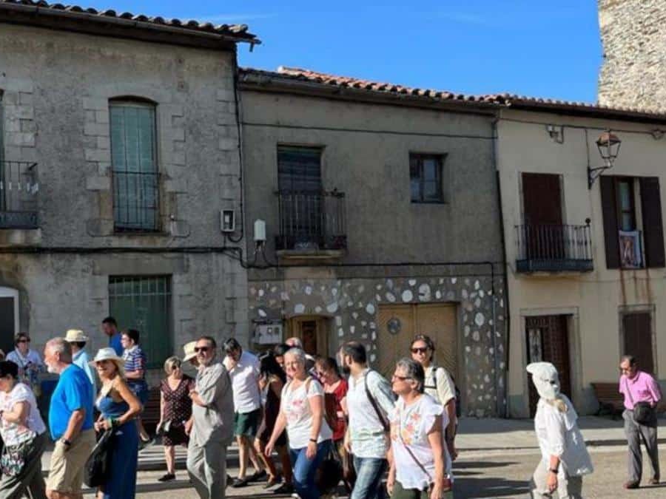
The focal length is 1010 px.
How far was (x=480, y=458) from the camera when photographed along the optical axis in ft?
45.9

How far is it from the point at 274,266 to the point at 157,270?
2.08 metres

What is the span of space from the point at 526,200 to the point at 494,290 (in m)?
1.95

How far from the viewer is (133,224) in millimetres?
15328

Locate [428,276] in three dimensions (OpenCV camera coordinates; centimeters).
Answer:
(172, 49, 1830)

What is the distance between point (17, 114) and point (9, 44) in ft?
3.30

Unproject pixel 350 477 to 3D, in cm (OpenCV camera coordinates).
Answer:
(17, 229, 1016)

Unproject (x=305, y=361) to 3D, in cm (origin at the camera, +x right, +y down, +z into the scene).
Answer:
(-24, 100, 903)

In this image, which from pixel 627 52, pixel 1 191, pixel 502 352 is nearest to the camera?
pixel 1 191

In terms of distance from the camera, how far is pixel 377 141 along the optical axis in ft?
58.5

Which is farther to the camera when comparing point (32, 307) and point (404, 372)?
point (32, 307)

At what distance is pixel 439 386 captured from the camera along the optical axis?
8.93 m

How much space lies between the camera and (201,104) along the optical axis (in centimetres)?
1588

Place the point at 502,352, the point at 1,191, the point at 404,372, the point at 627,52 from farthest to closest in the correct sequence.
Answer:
1. the point at 627,52
2. the point at 502,352
3. the point at 1,191
4. the point at 404,372

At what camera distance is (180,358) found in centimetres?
1525

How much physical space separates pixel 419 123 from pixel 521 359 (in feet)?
16.0

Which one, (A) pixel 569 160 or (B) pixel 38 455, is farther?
(A) pixel 569 160

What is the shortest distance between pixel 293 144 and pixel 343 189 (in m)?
1.21

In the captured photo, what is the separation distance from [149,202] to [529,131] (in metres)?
8.07

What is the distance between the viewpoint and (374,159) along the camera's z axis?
17.8m

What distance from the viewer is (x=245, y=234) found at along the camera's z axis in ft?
53.1

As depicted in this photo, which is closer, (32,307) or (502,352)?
(32,307)

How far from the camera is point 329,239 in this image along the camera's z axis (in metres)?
17.0
